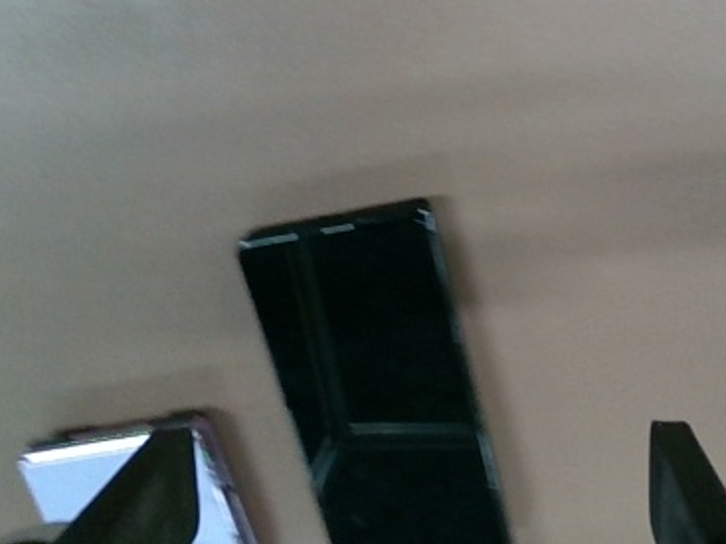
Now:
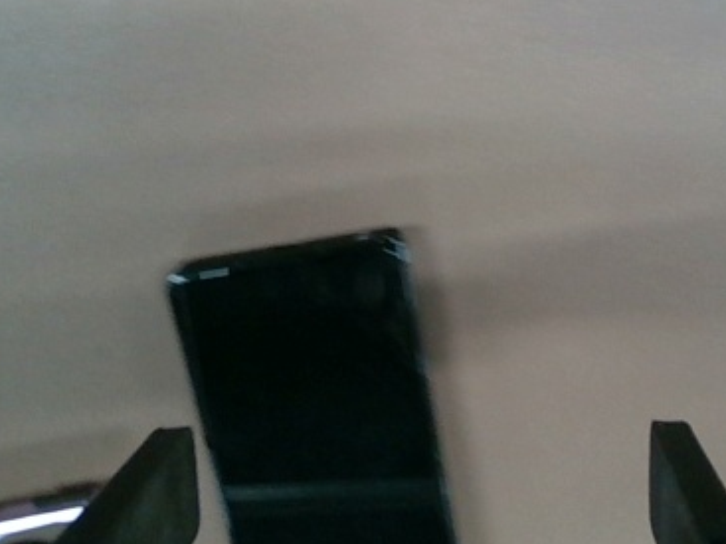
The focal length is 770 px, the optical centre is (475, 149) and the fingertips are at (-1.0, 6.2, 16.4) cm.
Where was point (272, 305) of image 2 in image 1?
[322, 266]
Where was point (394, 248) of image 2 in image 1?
[423, 218]
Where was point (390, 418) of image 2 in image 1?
[428, 366]
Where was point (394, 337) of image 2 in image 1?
[428, 295]
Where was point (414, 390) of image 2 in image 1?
[447, 342]
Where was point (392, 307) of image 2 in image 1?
[424, 269]
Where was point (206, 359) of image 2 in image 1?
[272, 311]
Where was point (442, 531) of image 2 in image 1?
[480, 469]
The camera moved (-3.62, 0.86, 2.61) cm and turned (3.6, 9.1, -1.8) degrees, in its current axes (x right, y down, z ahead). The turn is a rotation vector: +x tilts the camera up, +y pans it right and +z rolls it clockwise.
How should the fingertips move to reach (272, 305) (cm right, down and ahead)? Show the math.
In image 1: (322, 266)
Lens distortion: small
Without the rotation = (322, 266) rotated by (-3.6, -9.1, 1.8) degrees = (182, 316)
Parallax in x = 182 - 272 = -90 px
Pixels from centre = 182 - 475 = -293 px
Depth = (focal length · move right - pixels from centre · move ahead) / parallax = (770 · (-3.62) - (-293) · 2.61) / (-90) = (-2787.4 - (-764.73)) / (-90) = -2022.67 / (-90) = 22.5 cm
Right of the camera = (x - centre x) · depth / focal length = (272 - 475) · 22.5 / 770 = -5.9 cm
Down from the camera = (y - centre y) · depth / focal length = (305 - 149) · 22.5 / 770 = 4.6 cm
From the fingertips = (right, down, depth) - fingertips = (-5.9, 4.6, 22.5) - (-1.0, 6.2, 16.4) = (-4.9, -1.6, 6.1) cm
Would closing now pinch that exact spot? no
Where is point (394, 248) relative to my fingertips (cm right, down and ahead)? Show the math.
In image 1: (423, 218)
Lens distortion: small
Without the rotation = (423, 218) rotated by (-3.6, -9.1, 1.8) degrees = (294, 266)
Parallax in x = 294 - 394 = -100 px
Pixels from centre = 294 - 475 = -181 px
Depth = (focal length · move right - pixels from centre · move ahead) / parallax = (770 · (-3.62) - (-181) · 2.61) / (-100) = (-2787.4 - (-472.41)) / (-100) = -2314.99 / (-100) = 23.1 cm
Right of the camera = (x - centre x) · depth / focal length = (394 - 475) · 23.1 / 770 = -2.4 cm
Down from the camera = (y - centre y) · depth / focal length = (248 - 149) · 23.1 / 770 = 3.0 cm
From the fingertips = (right, down, depth) - fingertips = (-2.4, 3.0, 23.1) - (-1.0, 6.2, 16.4) = (-1.4, -3.2, 6.7) cm
Would closing now pinch that exact spot? no
